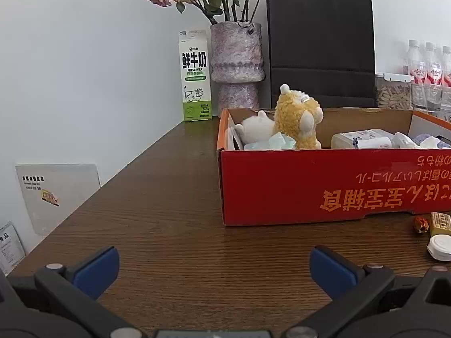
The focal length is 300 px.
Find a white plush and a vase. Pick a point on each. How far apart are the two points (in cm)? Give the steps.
White plush: at (256, 129), depth ≈ 41.2 cm
Vase: at (236, 62), depth ≈ 66.7 cm
Offset in the image plane ≈ 19.9 cm
Depth offset = 66.7 − 41.2 = 25.5 cm
Total distance = √(offset in the image plane² + depth offset²) = √(19.9² + 25.5²) = 32.3 cm
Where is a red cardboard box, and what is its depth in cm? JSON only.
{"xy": [269, 187], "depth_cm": 24.9}
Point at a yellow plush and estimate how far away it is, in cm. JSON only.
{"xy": [298, 112], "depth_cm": 33.5}
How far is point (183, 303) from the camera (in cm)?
18.5
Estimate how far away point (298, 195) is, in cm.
25.0
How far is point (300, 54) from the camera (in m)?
0.645
